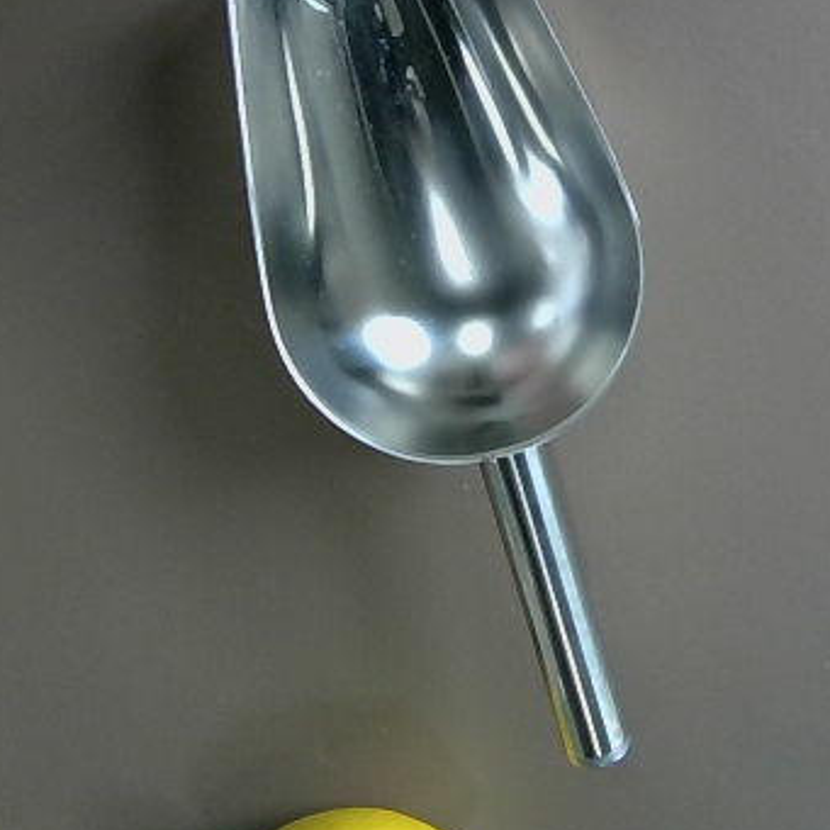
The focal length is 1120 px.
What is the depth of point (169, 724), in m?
0.363
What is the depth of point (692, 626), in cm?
36.7
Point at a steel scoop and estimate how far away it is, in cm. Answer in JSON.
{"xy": [429, 237], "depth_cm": 30.1}
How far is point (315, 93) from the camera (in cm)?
28.9
